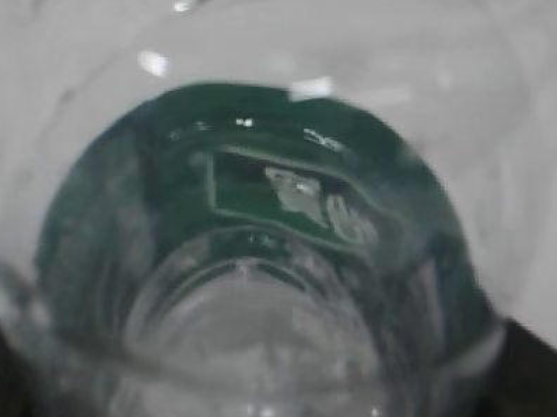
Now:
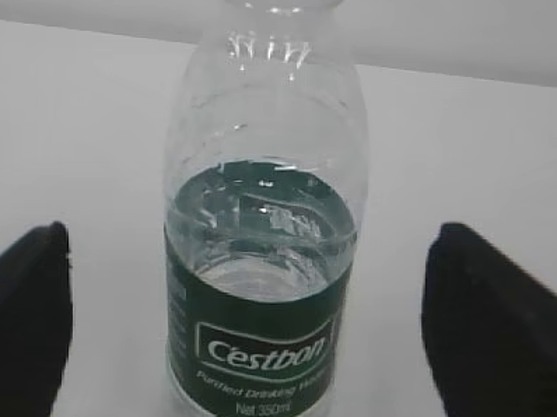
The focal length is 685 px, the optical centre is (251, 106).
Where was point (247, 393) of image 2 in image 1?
out of view
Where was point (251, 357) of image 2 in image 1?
out of view
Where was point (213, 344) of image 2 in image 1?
out of view
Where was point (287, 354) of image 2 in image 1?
out of view
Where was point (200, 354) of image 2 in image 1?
out of view
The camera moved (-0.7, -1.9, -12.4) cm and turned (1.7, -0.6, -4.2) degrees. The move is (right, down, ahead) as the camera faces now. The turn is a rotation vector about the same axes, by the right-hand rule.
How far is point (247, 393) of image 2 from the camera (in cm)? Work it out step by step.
Match in image 1: out of view, so can't triangulate
Estimated depth ≈ 20.4 cm
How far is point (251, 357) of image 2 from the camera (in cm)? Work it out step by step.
Match in image 1: out of view, so can't triangulate
Estimated depth ≈ 19.4 cm
